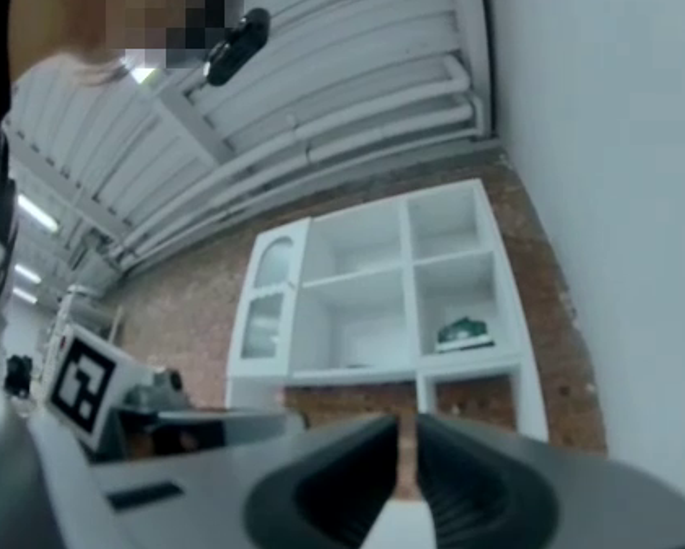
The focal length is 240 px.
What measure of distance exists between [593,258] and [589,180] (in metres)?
0.248

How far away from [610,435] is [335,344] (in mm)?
1078

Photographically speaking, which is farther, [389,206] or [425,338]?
[389,206]

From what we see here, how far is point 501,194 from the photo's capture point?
1.056 meters

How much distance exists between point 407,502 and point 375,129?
173.1 cm

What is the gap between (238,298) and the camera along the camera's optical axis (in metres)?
1.537

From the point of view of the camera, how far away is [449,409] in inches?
28.74

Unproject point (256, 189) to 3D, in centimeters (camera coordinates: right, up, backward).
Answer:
(-65.7, 63.2, -183.9)

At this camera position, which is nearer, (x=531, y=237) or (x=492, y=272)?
(x=492, y=272)

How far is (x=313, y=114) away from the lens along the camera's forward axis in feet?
5.205

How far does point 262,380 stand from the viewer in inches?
33.98

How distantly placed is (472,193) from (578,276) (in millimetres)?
506

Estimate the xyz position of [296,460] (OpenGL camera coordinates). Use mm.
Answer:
(-16, -53, -61)

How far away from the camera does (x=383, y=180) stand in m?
1.498

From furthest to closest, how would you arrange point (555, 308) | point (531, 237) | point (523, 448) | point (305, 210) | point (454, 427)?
point (305, 210), point (531, 237), point (555, 308), point (454, 427), point (523, 448)

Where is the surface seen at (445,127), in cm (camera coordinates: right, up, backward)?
(55.2, 86.8, -124.3)

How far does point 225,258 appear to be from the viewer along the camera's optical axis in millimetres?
1857

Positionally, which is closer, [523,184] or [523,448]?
[523,448]

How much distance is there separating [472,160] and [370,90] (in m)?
0.794

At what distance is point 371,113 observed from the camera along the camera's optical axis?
3.836 ft

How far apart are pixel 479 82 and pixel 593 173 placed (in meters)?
0.989

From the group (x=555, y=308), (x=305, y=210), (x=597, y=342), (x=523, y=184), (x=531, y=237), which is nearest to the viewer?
(x=597, y=342)

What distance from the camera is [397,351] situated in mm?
856
